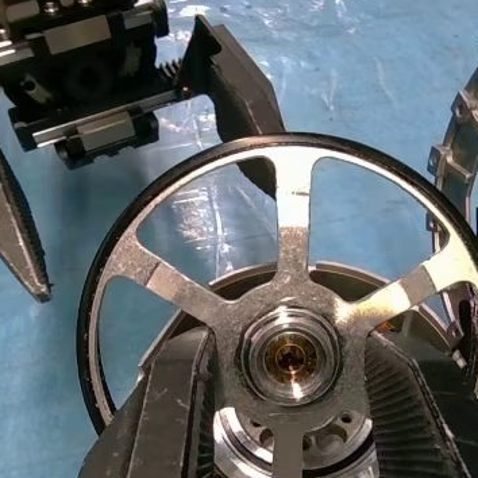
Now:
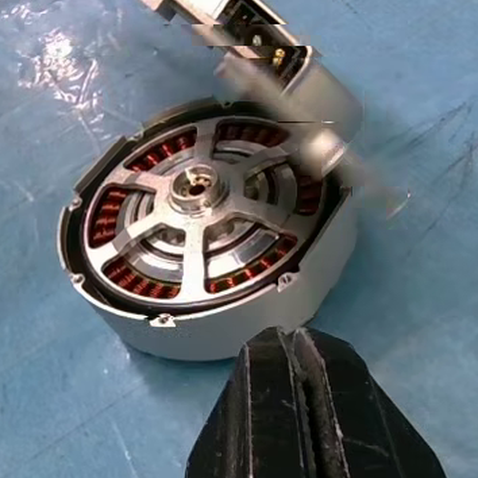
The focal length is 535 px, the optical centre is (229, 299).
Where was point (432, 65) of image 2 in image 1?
out of view
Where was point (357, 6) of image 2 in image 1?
out of view
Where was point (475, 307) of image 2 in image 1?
out of view
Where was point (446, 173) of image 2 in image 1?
out of view
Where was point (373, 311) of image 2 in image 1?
out of view
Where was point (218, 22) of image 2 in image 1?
moved
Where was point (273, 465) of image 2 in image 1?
on the gripper
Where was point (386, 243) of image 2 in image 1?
out of view
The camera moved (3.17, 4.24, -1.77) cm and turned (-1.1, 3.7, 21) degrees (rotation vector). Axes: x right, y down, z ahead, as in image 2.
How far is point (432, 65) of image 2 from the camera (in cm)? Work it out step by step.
Same point in image 1: out of view, so can't triangulate
Depth by eye ≈ 21.6 cm
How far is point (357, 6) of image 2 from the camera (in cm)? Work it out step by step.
Same point in image 1: out of view, so can't triangulate
Depth by eye ≈ 25.0 cm
